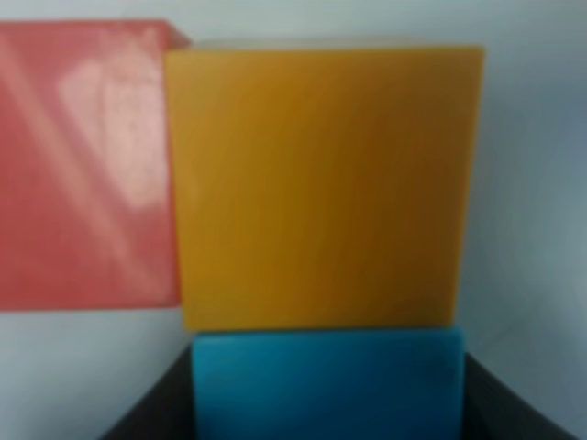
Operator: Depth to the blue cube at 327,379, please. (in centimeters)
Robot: Depth: 9.3 cm.
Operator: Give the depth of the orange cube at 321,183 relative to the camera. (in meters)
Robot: I'd say 0.087 m.
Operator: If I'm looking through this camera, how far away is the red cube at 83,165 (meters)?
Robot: Roughly 0.088 m from the viewpoint.
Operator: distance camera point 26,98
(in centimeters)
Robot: 8.6 cm from the camera.
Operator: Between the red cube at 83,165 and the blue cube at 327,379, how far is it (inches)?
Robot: About 2.1 in.
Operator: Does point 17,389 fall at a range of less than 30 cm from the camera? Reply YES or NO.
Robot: YES
